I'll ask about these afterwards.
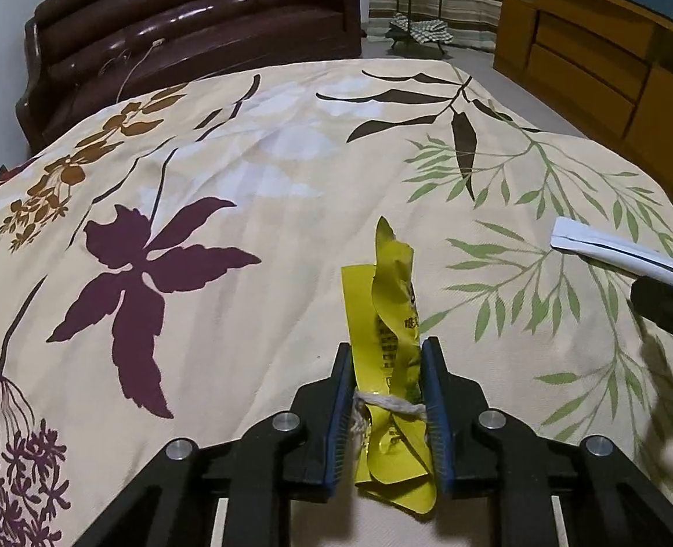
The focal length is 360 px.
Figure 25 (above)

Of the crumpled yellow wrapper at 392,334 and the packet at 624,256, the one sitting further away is the packet.
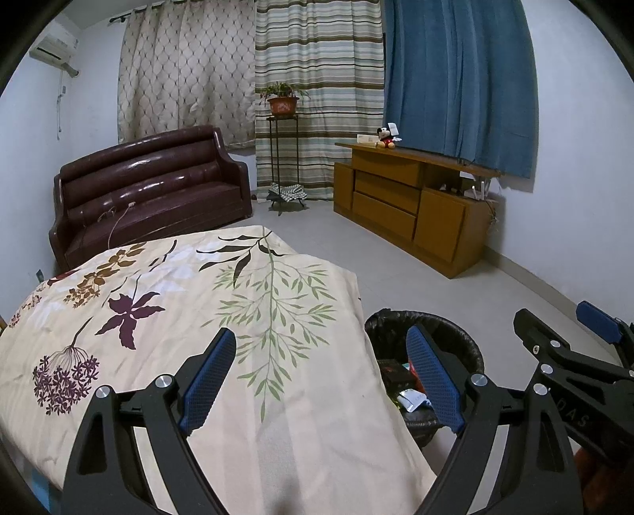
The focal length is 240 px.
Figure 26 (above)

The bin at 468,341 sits 37.1 cm from the camera.
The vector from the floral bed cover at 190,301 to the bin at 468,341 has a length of 46.9 cm.
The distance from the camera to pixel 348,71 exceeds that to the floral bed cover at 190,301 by 150.6 cm.
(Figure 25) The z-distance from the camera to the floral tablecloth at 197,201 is 19.2 cm.
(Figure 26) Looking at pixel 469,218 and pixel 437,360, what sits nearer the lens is pixel 437,360.
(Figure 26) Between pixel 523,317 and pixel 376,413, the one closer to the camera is pixel 523,317.
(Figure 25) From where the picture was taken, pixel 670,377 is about 9.9 cm away.
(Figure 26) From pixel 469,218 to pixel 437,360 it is 139.3 cm.
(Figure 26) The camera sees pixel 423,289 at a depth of 130.2 cm.
